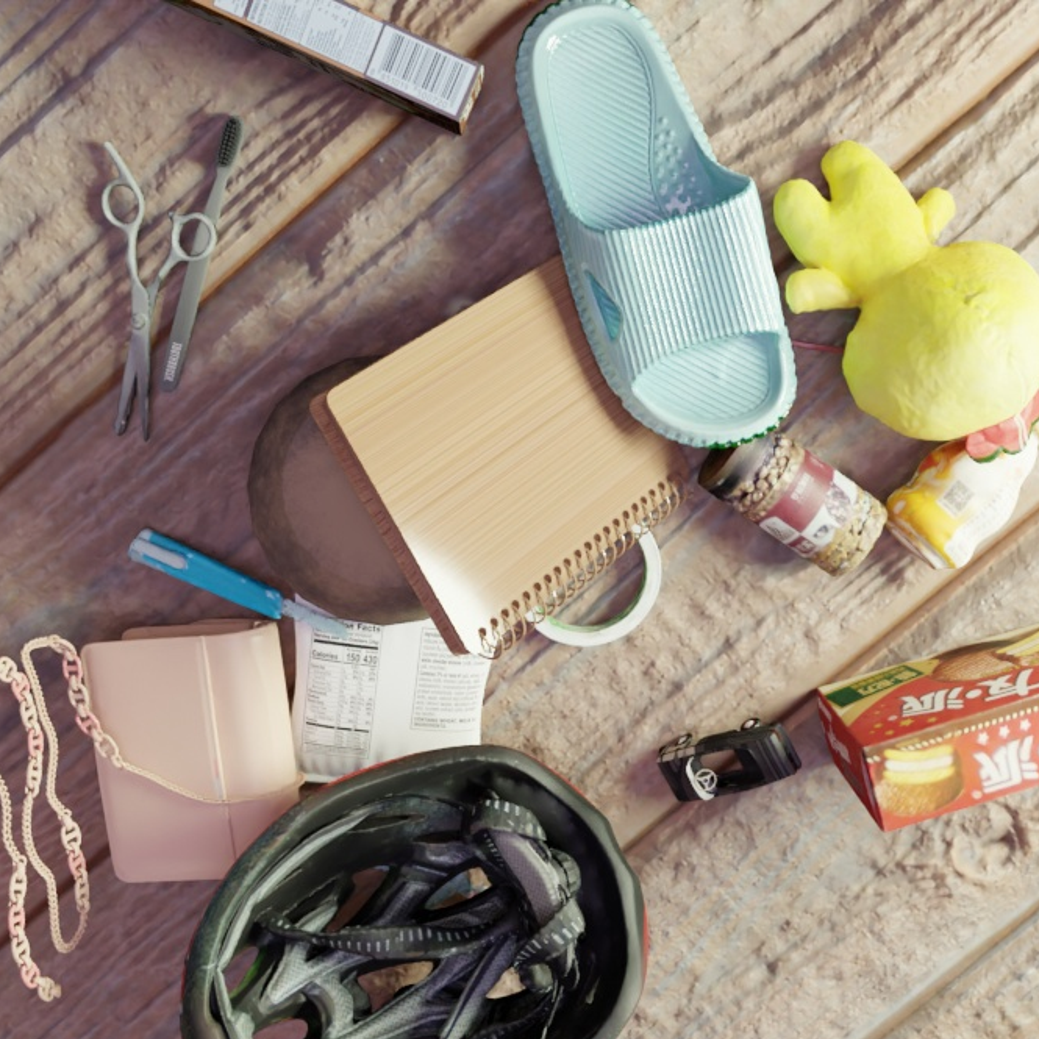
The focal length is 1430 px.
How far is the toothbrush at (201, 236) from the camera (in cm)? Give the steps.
Opposite edges: (233, 115), (161, 389)
Physical span parallel to the image plane ≈ 16.7 cm
Span in pixels = √((233 − 161)² + (389 − 115)²) = 283 px
Distance from the camera = focal length × physical span / span in pixels = 1430 × 16.7 / 283 = 84.4 cm
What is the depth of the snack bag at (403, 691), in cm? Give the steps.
Opposite edges: (292, 698), (484, 698)
Physical span parallel to the image plane ≈ 12.0 cm
Span in pixels = 484 − 292 = 192 px
Distance from the camera = focal length × physical span / span in pixels = 1430 × 12.0 / 192 = 89.4 cm
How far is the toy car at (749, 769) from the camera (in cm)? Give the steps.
Opposite edges: (663, 775), (793, 743)
Physical span parallel to the image plane ≈ 8.5 cm
Span in pixels = √((793 − 663)² + (775 − 743)²) = 134 px
Distance from the camera = focal length × physical span / span in pixels = 1430 × 8.5 / 134 = 90.7 cm
